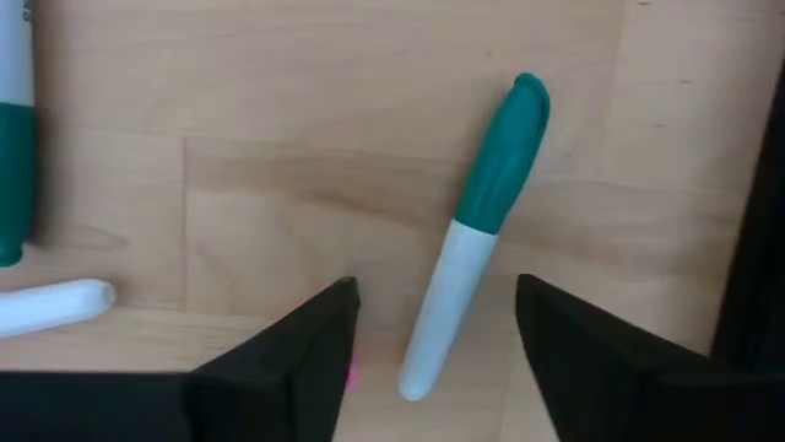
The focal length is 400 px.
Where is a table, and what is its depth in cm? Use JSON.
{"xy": [245, 123], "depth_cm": 10.2}
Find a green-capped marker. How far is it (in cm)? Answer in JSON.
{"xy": [472, 233], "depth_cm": 10.5}
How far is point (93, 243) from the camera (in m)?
0.10
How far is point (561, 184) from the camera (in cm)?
10.8
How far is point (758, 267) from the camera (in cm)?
11.1
